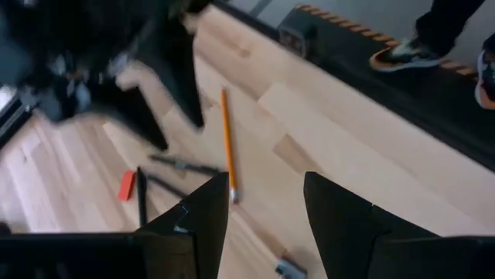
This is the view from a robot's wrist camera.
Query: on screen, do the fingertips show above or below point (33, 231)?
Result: In the image, the fingertips are above point (33, 231).
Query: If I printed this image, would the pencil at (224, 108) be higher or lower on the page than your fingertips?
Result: The pencil at (224, 108) is higher in the image.
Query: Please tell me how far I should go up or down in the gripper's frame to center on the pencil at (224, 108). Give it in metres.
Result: The gripper's vertical error to the pencil at (224, 108), expressed in its own frame, is 0.030 m down.
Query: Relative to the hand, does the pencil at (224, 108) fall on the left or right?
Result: With the gripper as reference, the pencil at (224, 108) sits to the left.
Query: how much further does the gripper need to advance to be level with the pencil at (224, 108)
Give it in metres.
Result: Along the tool axis, the pencil at (224, 108) sits beyond the tool tip by 0.289 m.
